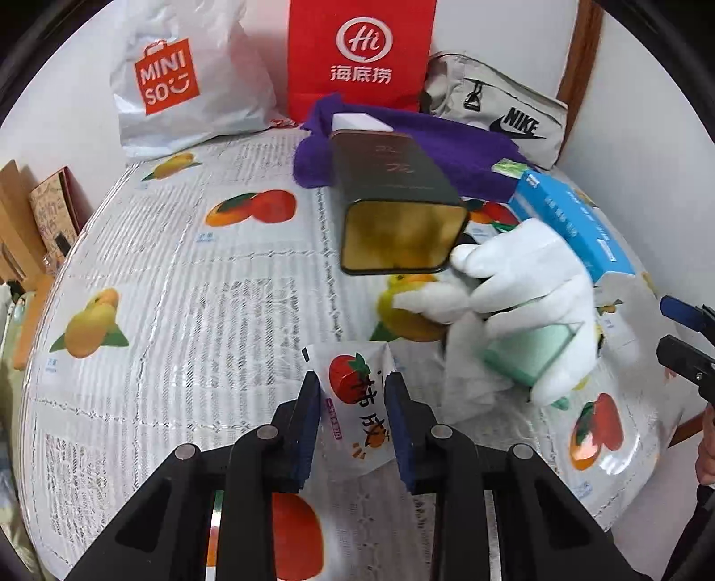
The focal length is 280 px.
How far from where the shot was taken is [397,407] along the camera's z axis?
92 mm

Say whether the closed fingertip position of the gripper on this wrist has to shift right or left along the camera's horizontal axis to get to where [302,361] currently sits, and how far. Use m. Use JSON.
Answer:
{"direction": "left", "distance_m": 0.027}

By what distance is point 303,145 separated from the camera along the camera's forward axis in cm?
22.6

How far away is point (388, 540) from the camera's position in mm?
97

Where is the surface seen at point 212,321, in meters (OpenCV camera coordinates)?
(-0.087, 0.007, 0.156)

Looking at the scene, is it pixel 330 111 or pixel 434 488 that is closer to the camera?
pixel 434 488

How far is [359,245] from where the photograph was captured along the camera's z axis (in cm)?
16.7

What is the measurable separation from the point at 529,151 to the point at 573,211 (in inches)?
13.01

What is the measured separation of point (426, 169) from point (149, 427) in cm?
23.8

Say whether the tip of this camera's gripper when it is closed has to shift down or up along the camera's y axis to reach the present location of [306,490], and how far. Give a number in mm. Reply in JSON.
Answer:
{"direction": "down", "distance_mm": 51}

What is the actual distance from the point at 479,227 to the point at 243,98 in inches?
13.51

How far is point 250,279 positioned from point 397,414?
13.4 centimetres

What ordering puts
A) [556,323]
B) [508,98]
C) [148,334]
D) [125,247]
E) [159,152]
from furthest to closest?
[508,98], [159,152], [125,247], [148,334], [556,323]

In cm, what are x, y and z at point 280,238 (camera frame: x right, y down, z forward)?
(-5.6, -5.5, 20.2)

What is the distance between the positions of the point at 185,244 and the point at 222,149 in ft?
0.640

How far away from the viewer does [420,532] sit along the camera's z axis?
0.100m

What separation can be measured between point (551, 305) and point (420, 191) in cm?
10.0

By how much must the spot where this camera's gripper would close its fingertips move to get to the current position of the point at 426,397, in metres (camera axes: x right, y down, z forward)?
(0.041, 0.013, 0.011)

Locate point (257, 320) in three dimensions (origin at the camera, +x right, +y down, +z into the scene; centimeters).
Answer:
(-5.8, 0.6, 16.0)

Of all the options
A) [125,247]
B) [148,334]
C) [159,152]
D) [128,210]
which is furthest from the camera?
[159,152]

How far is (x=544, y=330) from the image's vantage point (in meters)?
0.129

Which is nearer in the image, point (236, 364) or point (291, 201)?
point (236, 364)

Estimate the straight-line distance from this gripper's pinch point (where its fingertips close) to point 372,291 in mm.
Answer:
71

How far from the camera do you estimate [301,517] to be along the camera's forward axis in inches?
3.98

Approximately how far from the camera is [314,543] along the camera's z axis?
9.4 cm

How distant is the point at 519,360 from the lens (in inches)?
5.26

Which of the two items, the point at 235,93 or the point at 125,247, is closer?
the point at 125,247
